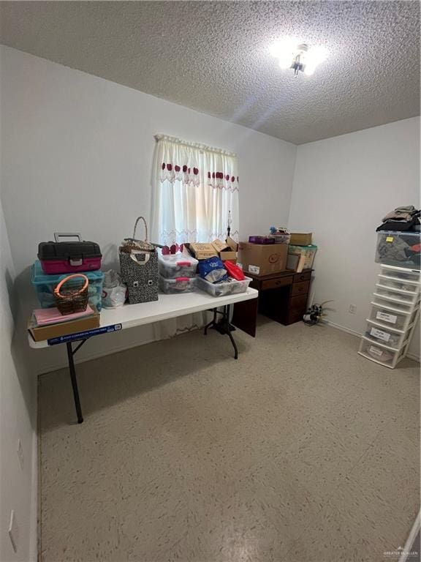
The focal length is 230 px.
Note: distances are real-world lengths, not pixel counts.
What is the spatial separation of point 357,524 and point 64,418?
1.88 m

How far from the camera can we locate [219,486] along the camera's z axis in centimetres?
130

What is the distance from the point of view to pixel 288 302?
3150mm

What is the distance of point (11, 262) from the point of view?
1.77m

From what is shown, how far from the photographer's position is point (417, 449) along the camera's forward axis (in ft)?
5.05

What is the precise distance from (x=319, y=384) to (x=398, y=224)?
66.3 inches

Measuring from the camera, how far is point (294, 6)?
46.3 inches

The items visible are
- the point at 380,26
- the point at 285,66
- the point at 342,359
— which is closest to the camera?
the point at 380,26

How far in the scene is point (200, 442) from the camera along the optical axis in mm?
1542

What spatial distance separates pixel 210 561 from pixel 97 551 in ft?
1.68

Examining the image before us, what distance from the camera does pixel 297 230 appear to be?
3.56 meters

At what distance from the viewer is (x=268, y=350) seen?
2.61 metres

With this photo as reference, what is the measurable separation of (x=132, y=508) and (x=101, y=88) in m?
2.92

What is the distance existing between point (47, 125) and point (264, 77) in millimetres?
1729

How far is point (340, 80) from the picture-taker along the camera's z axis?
1787 mm

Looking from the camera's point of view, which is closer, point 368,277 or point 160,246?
point 160,246

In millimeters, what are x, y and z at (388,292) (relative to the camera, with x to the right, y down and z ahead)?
(1824, 116, 2359)

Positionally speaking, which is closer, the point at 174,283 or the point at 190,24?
the point at 190,24

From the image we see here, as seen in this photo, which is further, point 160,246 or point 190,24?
point 160,246

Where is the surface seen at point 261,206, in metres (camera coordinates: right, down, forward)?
(0.72, -1.05, 3.27)

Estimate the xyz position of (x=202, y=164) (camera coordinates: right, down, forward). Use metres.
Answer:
(-0.08, -1.29, 2.55)

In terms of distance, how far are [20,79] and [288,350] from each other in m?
3.31

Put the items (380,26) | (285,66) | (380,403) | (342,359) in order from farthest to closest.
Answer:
(342,359), (380,403), (285,66), (380,26)
